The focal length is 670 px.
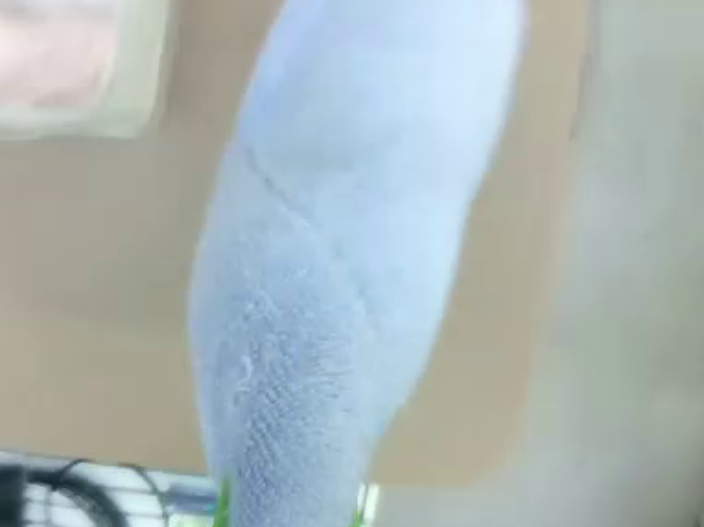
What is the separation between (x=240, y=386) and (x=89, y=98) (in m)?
0.37

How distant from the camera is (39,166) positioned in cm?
49.0

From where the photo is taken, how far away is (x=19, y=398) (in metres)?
0.51

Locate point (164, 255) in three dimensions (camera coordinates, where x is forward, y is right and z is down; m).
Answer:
(0.522, -0.150, -0.007)

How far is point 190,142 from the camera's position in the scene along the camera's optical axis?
51.2cm

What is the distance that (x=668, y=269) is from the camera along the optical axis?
1.68 metres

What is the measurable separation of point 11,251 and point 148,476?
0.32 meters

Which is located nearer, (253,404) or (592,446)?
(253,404)

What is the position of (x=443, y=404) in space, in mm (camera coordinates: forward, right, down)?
(590, 84, 126)

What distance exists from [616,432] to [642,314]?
0.33 metres

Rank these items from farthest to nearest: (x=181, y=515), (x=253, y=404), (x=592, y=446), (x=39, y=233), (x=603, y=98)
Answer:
(x=592, y=446) → (x=603, y=98) → (x=181, y=515) → (x=39, y=233) → (x=253, y=404)

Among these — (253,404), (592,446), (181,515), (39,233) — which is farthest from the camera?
(592,446)

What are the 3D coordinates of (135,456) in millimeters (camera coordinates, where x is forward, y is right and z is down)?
(540, -187, 167)

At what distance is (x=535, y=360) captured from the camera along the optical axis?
1.980 ft

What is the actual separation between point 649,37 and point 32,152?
1.59m

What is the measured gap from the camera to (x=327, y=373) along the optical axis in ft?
0.40

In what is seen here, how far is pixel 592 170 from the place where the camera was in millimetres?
1592

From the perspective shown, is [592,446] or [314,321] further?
[592,446]

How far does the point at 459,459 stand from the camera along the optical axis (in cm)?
60.3

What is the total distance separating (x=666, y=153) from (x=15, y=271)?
5.292 ft

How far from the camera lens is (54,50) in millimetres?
401

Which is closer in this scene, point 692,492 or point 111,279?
point 111,279

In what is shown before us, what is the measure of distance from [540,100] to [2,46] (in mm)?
435
